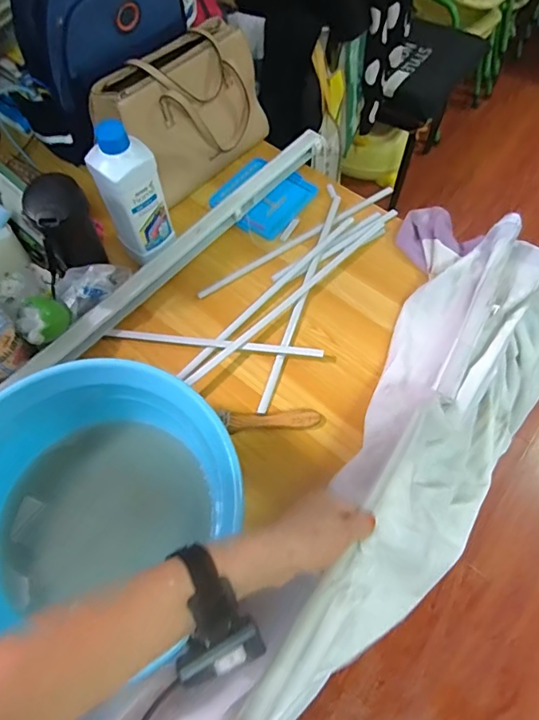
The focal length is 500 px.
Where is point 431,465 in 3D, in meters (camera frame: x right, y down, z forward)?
(0.198, 0.129, 0.609)

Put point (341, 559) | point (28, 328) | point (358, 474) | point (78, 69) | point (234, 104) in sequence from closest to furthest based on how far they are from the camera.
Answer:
point (341, 559) < point (358, 474) < point (28, 328) < point (78, 69) < point (234, 104)

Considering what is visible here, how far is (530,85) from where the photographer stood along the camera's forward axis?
2040mm

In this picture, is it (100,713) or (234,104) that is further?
(234,104)

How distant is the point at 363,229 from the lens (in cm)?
85.9

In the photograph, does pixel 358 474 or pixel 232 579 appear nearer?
pixel 232 579

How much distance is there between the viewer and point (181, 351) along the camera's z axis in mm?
774

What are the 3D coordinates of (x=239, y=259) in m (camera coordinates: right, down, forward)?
(-0.050, -0.168, 0.839)

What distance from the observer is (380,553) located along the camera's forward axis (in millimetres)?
479

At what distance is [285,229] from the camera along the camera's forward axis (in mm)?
875

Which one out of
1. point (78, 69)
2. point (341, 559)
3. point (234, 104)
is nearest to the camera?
point (341, 559)

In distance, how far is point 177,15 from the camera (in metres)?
0.846

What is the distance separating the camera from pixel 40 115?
848 mm

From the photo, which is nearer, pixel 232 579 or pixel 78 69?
pixel 232 579

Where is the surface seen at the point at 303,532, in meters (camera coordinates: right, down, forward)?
(0.028, 0.143, 0.415)

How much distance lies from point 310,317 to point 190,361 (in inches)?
7.91

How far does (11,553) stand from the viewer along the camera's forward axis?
63.3 cm

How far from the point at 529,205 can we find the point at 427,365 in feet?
4.614

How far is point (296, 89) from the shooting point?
0.995 metres

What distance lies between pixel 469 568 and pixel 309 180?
1.036 m

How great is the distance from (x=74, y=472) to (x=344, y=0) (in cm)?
108.7

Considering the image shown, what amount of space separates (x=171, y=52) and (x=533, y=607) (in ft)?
4.674

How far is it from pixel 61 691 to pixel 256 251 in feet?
2.197
